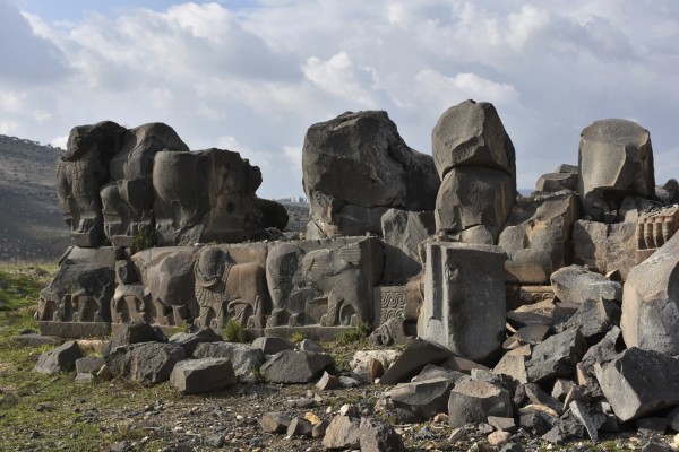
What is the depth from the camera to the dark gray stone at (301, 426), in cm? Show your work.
Edges: (287, 428), (312, 428)
Actual size across the view ≈ 18.2 cm
Apparent size = 312 - 287 = 25 px
Focal length ≈ 810 px
Distance from the camera = focal length · actual size / apparent size = 810 · 18.2 / 25 = 589.7 cm
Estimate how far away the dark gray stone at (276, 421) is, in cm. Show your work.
Edges: (258, 421), (291, 421)
Actual size across the view ≈ 24.5 cm
Apparent size = 291 - 258 = 33 px
Distance from the camera = focal length · actual size / apparent size = 810 · 24.5 / 33 = 601.4 cm
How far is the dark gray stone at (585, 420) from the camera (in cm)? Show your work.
Edges: (570, 402), (598, 440)
Actual size across the view ≈ 31.8 cm
Apparent size = √((598 - 570)² + (440 - 402)²) = 47 px
Distance from the camera = focal length · actual size / apparent size = 810 · 31.8 / 47 = 548.0 cm
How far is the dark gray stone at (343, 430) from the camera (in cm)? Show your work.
Edges: (323, 437), (359, 437)
Actual size across the view ≈ 24.6 cm
Apparent size = 359 - 323 = 36 px
Distance from the camera = focal length · actual size / apparent size = 810 · 24.6 / 36 = 553.5 cm
